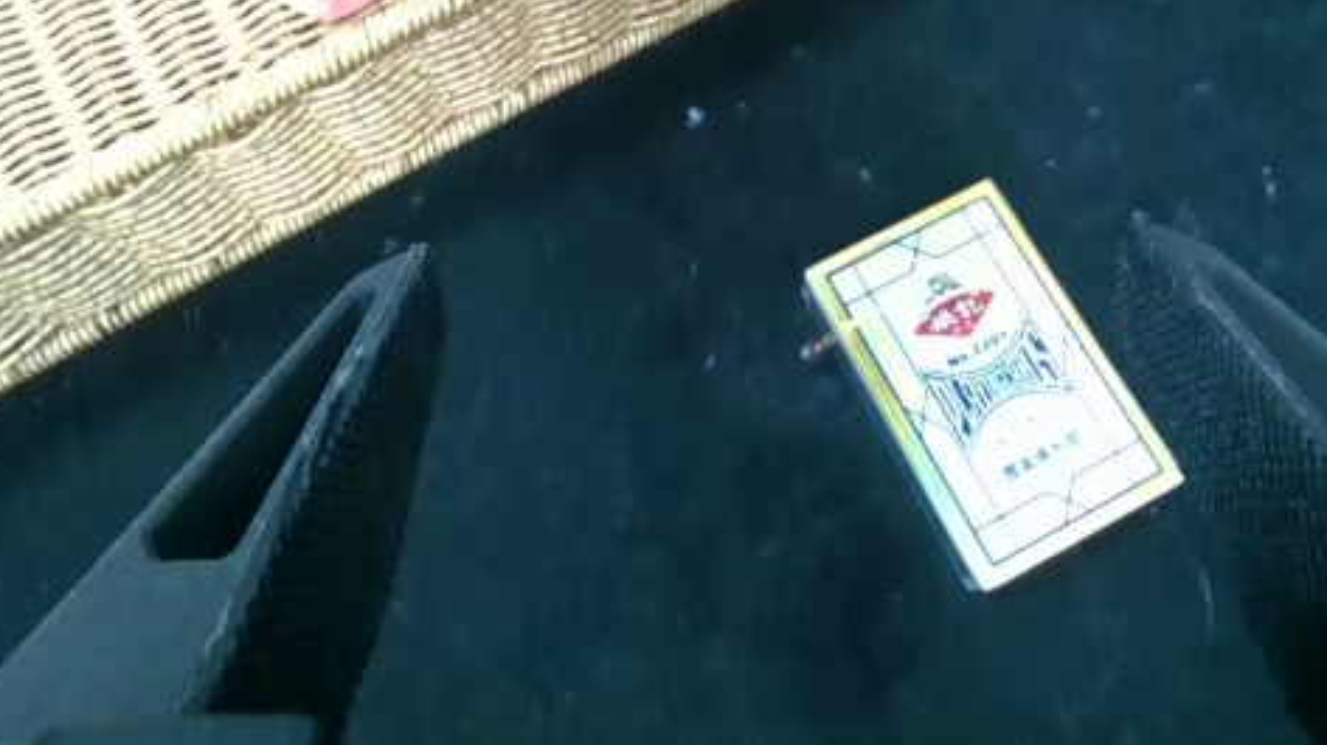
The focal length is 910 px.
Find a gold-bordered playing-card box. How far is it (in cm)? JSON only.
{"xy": [1033, 448], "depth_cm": 23.9}
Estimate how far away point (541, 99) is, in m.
0.292
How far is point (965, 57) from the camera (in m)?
0.293
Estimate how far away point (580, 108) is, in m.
0.291
